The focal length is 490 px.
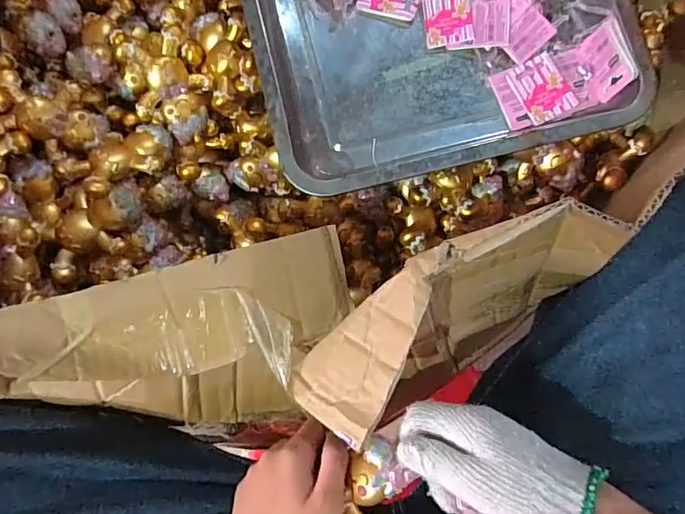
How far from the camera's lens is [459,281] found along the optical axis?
37.1 cm

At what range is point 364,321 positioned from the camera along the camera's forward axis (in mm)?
353

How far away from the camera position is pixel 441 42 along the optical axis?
1.527 ft

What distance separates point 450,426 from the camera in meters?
0.349

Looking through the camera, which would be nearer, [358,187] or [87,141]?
[358,187]

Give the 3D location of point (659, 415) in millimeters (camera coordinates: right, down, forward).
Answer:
(225, 111, 354)

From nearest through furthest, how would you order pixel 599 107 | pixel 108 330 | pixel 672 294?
pixel 108 330, pixel 672 294, pixel 599 107

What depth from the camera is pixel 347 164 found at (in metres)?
0.463

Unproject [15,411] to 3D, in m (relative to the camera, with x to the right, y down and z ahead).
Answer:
(-0.245, 0.115, 0.381)

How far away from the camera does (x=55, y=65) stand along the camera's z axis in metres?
0.535

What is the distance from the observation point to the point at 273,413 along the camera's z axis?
44.4cm

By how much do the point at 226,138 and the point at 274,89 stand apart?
137 millimetres

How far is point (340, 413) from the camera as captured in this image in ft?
1.136

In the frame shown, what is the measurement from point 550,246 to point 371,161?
182 mm

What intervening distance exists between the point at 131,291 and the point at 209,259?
0.184 feet

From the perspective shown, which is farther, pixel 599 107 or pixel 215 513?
pixel 599 107

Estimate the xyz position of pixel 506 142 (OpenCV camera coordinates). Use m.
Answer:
(0.143, -0.100, 0.417)

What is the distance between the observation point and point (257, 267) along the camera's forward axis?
374mm

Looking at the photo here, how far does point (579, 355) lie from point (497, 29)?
305 millimetres

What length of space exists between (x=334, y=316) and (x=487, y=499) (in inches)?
6.49

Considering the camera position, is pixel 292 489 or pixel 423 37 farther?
pixel 423 37

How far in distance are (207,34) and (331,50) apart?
0.448 ft

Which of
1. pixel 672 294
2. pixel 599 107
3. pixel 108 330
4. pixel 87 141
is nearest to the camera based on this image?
pixel 108 330
